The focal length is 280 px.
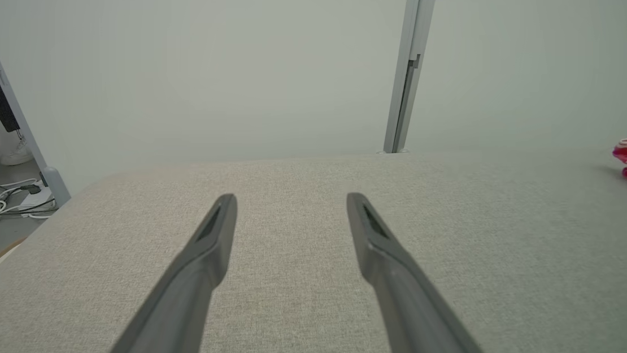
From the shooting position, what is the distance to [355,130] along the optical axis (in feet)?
2.602

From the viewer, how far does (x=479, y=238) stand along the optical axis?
30.3cm

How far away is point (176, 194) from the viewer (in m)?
0.382

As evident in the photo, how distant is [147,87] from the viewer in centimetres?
66.2

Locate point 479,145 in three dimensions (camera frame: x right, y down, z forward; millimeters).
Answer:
(511, -95, 866)

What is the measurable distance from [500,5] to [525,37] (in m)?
0.112

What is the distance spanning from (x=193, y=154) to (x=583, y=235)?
0.795 metres

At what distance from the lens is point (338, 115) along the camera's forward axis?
0.765 meters

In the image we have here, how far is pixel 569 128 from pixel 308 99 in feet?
2.697

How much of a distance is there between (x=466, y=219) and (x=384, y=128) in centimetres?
51.0

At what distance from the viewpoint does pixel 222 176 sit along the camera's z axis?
433mm

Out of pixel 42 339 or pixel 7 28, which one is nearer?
pixel 42 339

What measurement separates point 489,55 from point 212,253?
891 millimetres

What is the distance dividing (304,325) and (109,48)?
73.9 cm

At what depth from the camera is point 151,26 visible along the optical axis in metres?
0.601

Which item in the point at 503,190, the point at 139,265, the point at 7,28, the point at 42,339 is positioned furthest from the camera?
the point at 7,28

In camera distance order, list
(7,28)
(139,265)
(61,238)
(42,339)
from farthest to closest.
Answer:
(7,28), (61,238), (139,265), (42,339)

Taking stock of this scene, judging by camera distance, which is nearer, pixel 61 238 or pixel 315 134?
pixel 61 238

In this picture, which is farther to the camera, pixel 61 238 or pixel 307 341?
pixel 61 238

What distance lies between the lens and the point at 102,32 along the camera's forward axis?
589 millimetres

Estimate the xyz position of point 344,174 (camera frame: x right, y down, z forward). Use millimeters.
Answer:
(49, -3, 432)

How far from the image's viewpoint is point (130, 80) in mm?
648

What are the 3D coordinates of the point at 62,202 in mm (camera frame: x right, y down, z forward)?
(-770, 80, 782)
